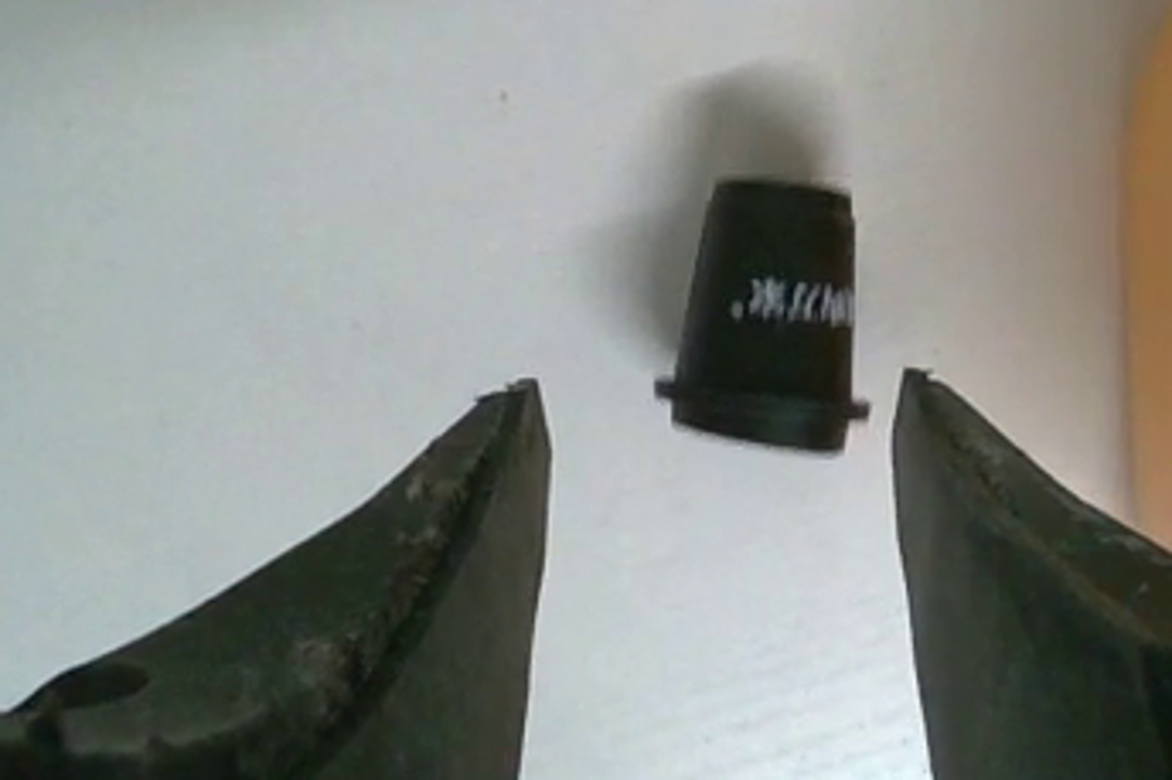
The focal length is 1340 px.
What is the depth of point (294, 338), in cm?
24.5
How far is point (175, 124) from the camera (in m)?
0.24
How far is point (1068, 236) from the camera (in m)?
0.24
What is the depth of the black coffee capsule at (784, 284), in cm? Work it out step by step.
Real span ~ 4.2 cm
Edge pixels: (754, 439), (805, 185)
Span in the image = sqrt((805 - 754)**2 + (439 - 185)**2) = 259 px
Distance = focal length * real span / span in the image = 1340 * 4.2 / 259 = 21.7 cm
